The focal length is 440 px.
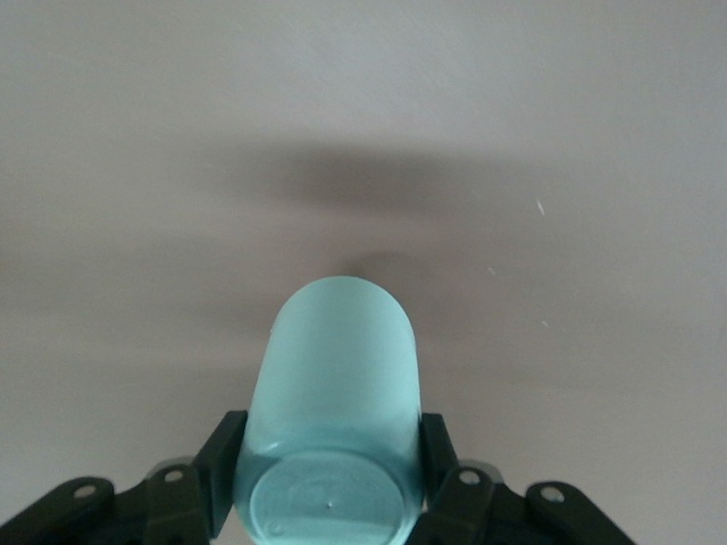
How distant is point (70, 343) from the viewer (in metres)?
0.30

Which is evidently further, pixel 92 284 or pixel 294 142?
pixel 92 284

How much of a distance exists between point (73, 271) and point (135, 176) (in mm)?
81

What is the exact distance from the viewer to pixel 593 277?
0.28 meters

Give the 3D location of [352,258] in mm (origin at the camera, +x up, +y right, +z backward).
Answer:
(10, -9, -275)

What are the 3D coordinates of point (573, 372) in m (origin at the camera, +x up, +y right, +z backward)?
(-0.068, 0.143, -0.302)

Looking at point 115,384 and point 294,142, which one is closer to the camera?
point 294,142

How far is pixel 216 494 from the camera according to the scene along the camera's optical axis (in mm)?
122

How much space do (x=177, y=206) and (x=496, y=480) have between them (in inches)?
9.09

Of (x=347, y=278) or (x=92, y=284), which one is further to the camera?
(x=92, y=284)

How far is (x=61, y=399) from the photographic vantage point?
1.042 feet

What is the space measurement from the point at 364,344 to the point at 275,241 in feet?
0.43

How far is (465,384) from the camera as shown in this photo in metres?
0.31

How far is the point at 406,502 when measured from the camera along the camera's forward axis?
0.13 meters

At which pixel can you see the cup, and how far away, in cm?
[335, 386], 13.8 cm

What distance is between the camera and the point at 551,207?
0.26 meters

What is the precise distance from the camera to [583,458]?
32.8 cm

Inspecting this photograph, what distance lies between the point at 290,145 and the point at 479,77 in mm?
111
